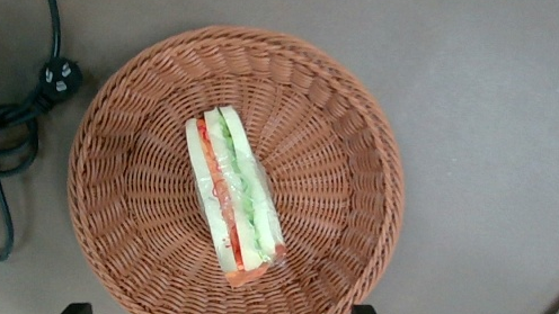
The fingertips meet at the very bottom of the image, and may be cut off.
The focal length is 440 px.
To be level with the basket near (148, 199), the gripper must still advance 10.4 inches.
The side of the gripper that the basket near (148, 199) is on is the left.
